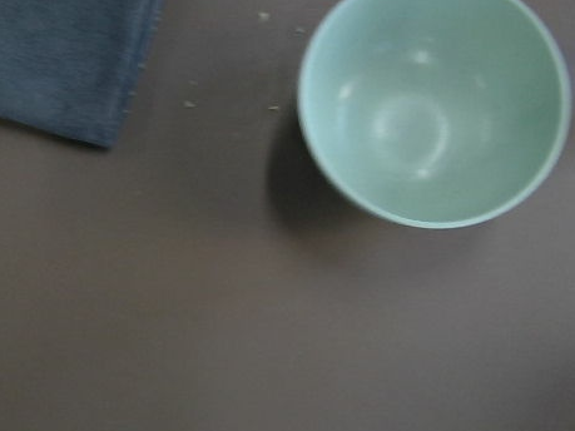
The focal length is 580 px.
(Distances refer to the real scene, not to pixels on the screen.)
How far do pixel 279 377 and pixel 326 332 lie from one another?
0.036m

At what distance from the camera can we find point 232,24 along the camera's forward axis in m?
0.347

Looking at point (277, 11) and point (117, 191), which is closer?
point (117, 191)

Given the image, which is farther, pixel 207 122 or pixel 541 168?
pixel 207 122

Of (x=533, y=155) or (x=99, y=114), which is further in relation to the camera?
(x=99, y=114)

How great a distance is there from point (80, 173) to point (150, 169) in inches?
1.56

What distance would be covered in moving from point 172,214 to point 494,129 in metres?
0.186

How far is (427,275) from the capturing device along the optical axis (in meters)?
0.334

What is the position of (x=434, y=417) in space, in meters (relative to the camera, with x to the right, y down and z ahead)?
(0.081, 0.112, 0.322)

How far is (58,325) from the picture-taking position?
1.020ft

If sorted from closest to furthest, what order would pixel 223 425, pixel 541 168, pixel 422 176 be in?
1. pixel 541 168
2. pixel 223 425
3. pixel 422 176

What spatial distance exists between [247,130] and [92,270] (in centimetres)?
11.9

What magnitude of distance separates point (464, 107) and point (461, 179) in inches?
1.73

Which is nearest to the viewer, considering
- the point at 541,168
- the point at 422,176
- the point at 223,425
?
the point at 541,168

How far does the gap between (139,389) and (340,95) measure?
0.640 feet

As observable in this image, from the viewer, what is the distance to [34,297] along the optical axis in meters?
0.312

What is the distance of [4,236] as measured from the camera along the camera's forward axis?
31.6 cm

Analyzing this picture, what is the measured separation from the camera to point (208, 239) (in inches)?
12.84

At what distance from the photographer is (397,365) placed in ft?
1.065

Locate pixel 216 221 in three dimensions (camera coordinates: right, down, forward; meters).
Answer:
(-0.041, 0.003, 0.328)

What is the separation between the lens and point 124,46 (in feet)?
1.077

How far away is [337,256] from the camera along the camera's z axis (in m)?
0.331

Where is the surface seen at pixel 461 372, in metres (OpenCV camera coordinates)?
(0.097, 0.088, 0.327)
